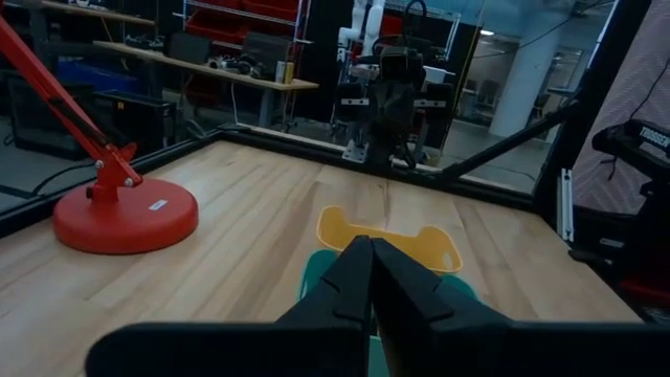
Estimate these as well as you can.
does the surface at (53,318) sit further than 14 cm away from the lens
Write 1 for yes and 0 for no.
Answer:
1
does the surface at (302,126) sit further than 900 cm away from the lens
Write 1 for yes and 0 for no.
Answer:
0
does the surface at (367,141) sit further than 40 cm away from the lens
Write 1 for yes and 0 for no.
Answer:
1
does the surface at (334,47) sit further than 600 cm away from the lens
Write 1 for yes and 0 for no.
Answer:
0
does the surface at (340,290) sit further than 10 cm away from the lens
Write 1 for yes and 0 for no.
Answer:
0
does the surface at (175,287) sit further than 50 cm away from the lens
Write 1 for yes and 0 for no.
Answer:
0
